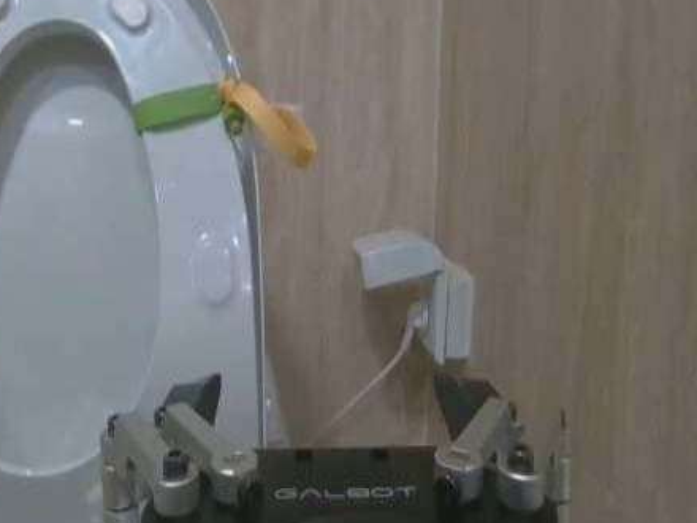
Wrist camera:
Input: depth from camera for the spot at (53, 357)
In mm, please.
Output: Depth: 463 mm.
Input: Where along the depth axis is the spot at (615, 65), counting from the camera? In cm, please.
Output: Roughly 45.0 cm.
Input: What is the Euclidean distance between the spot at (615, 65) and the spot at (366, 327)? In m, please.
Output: Approximately 0.438 m.
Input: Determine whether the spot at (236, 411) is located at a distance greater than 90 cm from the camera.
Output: No.
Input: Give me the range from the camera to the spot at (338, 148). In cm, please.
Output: Estimated at 76.5 cm.
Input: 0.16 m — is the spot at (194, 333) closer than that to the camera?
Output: No.
